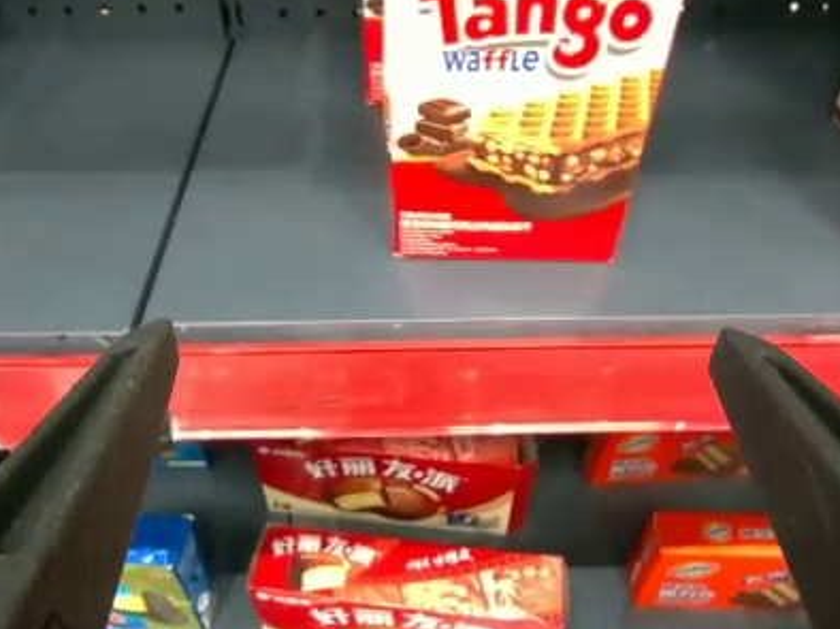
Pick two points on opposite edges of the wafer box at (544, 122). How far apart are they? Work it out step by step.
Actual span ≈ 9.7 cm
Opposite edges: (386, 122), (651, 122)
Span in the image = 651 - 386 = 265 px
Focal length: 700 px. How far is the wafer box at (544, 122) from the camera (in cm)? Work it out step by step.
Depth = focal length × actual span / span in the image = 700 × 9.7 / 265 = 25.6 cm
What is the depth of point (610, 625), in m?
0.607
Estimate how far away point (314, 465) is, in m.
0.622
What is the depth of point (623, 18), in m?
0.227
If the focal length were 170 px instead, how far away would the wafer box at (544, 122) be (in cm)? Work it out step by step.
Depth = focal length × actual span / span in the image = 170 × 9.7 / 265 = 6.2 cm
